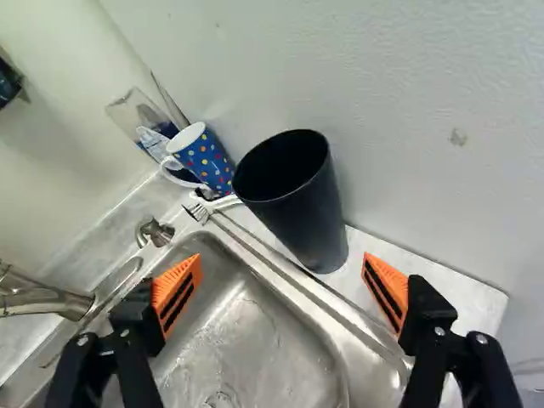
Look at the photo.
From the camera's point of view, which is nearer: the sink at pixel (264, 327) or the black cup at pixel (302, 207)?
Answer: black cup
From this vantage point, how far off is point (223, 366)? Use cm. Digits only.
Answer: 45
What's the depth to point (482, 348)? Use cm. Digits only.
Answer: 9
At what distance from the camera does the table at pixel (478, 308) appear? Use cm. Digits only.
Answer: 19
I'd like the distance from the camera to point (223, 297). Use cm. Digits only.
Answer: 52
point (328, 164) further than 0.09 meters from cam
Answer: yes
